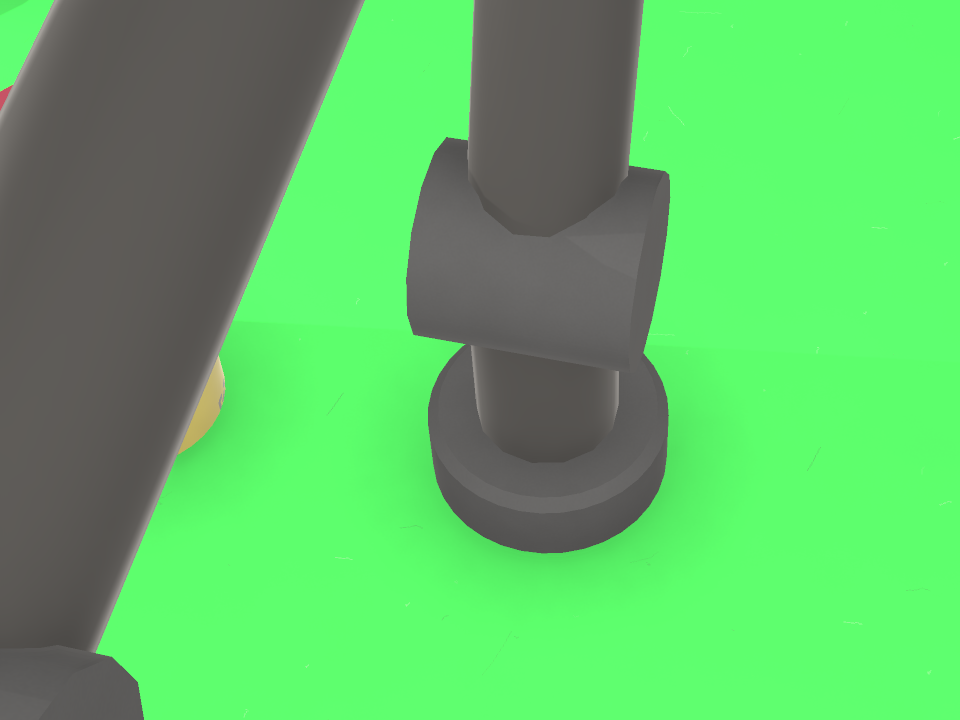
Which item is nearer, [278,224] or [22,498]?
[22,498]

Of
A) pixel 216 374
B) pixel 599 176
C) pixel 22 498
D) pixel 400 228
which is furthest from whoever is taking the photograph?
pixel 400 228

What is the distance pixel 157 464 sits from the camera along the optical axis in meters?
0.311

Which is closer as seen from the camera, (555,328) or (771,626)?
(555,328)

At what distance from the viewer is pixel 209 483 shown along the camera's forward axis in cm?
71.1

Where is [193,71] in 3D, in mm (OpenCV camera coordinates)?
(-48, -48, 317)

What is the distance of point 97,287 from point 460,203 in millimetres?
293

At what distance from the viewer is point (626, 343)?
585mm

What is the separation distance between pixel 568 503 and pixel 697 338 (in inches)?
4.47

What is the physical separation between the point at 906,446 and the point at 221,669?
0.264 metres

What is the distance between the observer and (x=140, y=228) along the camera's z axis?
1.007ft

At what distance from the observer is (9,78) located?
84.6 centimetres

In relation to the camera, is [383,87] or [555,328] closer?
[555,328]

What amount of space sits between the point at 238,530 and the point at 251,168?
0.390m

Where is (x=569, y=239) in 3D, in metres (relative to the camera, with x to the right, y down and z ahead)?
(0.027, -0.037, 0.580)

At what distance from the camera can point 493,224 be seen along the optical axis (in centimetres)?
58.4

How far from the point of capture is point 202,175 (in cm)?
31.5

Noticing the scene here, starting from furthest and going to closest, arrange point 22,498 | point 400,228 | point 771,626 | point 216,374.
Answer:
point 400,228, point 216,374, point 771,626, point 22,498

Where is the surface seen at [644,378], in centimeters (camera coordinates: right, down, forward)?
(6.0, 0.7, 68.6)

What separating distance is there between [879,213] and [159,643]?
335 millimetres

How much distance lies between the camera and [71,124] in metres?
0.311

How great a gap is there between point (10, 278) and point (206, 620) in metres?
0.390

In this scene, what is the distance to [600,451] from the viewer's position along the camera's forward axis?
66.8cm
